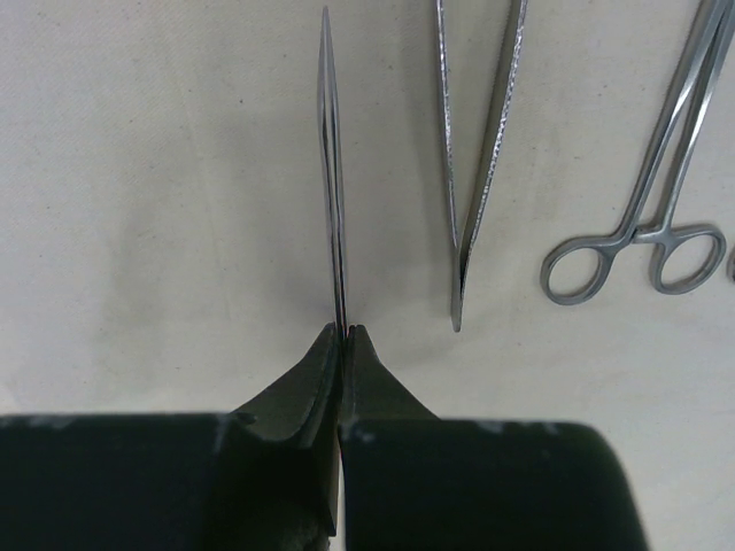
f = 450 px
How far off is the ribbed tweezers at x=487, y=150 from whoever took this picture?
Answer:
Roughly 11.6 cm.
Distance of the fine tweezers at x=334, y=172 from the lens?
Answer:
Looks like 12.1 cm.
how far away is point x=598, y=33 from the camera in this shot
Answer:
It's about 10.2 cm away.
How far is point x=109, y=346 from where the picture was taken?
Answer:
15.8 cm, roughly.
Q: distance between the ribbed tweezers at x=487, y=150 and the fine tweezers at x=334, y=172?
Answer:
~4.0 cm
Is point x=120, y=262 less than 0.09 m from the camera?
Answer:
No.
